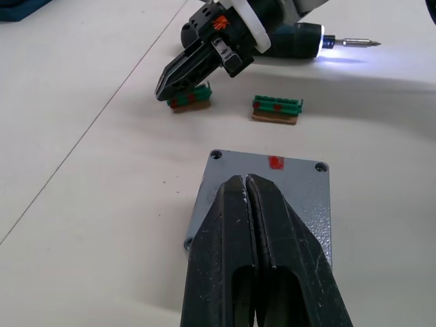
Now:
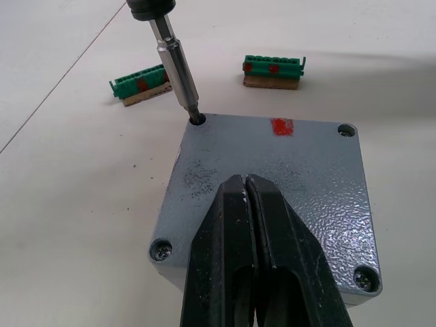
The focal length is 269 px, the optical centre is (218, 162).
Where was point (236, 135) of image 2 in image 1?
[239, 166]
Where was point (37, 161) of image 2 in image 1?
[90, 175]
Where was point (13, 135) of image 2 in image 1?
[72, 153]
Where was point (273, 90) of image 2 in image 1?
[276, 124]
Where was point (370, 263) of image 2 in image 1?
hidden
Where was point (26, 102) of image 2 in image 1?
[80, 126]
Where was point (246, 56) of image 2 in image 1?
[256, 96]
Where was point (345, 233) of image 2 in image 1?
hidden
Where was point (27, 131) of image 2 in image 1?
[82, 150]
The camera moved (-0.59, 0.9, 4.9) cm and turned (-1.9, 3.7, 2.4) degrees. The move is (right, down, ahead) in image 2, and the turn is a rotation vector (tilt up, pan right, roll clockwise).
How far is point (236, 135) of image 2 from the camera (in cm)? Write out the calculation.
In image 1: (239, 166)
Lens distortion: small
With the camera's turn undone = (239, 166) rotated by (1.9, -3.7, -2.4) degrees = (222, 157)
Parallax in y = 157 - 135 = 22 px
Pixels from centre = 157 - 162 = -5 px
Depth = (focal length * move down - pixels from centre * move ahead) / parallax = (269 * 0.9 - (-5) * 4.9) / 22 = (242.1 - (-24.5)) / 22 = 266.6 / 22 = 12.1 cm
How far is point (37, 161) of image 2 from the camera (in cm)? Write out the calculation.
In image 1: (90, 175)
Lens distortion: small
With the camera's turn undone = (90, 175) rotated by (1.9, -3.7, -2.4) degrees = (69, 172)
Parallax in x = 69 - 37 = 32 px
Pixels from centre = 69 - 218 = -149 px
Depth = (focal length * move right - pixels from centre * move ahead) / parallax = (269 * (-0.59) - (-149) * 4.9) / 32 = (-158.71 - (-730.1)) / 32 = 571.39 / 32 = 17.9 cm
